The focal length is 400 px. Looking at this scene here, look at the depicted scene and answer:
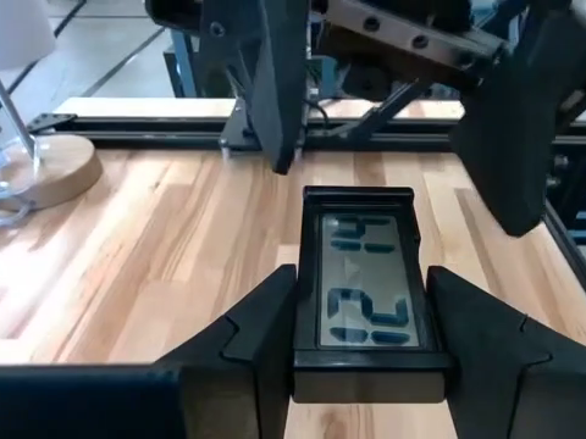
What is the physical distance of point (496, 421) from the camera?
2.64 inches

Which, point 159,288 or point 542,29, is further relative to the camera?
point 159,288

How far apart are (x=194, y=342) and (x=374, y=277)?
0.160 feet

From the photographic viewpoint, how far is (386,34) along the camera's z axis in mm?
149

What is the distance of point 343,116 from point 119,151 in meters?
0.367

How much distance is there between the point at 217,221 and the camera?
49.3 centimetres

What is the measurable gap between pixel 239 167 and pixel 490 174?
1.581 ft

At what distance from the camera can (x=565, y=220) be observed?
25.87 inches

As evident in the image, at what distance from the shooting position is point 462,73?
0.524ft

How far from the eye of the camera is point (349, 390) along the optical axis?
8.1cm

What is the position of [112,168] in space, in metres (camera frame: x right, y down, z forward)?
(-0.261, -0.074, 0.598)

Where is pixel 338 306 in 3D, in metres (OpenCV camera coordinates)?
(0.011, 0.020, 0.092)

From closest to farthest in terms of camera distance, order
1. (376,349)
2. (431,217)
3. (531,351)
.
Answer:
(531,351) → (376,349) → (431,217)

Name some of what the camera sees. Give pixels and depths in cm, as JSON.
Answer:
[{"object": "grey number display", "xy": [366, 283], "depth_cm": 9.7}]

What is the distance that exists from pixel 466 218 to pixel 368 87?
0.349 meters

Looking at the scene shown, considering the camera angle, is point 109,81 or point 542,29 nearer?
point 542,29

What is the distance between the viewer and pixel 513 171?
4.63 inches

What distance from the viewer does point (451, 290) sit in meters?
0.087
